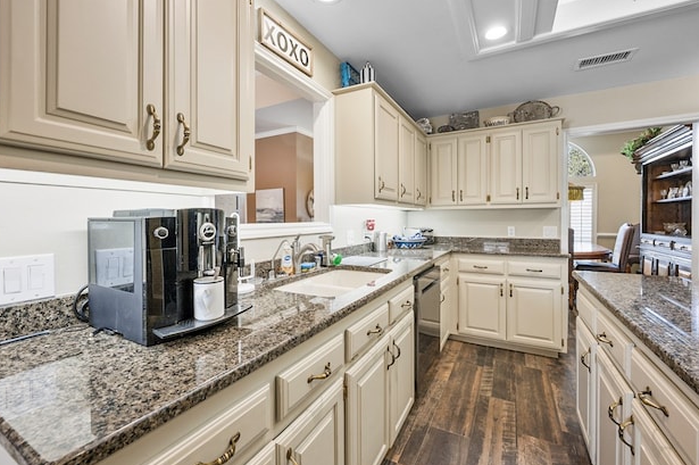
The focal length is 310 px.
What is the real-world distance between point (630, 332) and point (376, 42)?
2143mm

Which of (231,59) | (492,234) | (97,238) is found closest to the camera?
(97,238)

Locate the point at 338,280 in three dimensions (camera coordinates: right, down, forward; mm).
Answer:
(-69, 297, 1926)

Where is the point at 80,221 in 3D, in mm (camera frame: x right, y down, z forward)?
(-852, -36, 983)

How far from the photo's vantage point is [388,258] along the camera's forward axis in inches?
97.4

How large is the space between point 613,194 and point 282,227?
23.7 ft

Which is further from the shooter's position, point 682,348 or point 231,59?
point 231,59

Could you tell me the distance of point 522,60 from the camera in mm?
2423

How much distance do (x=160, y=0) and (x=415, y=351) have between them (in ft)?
6.78

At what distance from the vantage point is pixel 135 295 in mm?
807

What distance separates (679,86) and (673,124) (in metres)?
0.32

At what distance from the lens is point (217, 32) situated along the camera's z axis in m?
1.06

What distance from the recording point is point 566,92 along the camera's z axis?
3015 mm

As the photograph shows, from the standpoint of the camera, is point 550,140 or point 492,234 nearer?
point 550,140

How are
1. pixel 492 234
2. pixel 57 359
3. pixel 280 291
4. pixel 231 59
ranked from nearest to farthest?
1. pixel 57 359
2. pixel 231 59
3. pixel 280 291
4. pixel 492 234

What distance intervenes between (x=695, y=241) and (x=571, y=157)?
15.4 ft

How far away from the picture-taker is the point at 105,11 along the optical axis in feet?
2.51

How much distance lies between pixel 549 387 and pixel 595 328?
1196 millimetres

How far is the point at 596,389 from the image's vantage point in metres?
1.36

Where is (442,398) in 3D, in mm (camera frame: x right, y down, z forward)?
(650, 1154, 2147)

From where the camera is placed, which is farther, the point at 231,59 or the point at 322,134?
the point at 322,134

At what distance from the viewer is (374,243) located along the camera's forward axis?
2.94 metres

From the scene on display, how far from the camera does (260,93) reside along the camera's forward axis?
282 cm
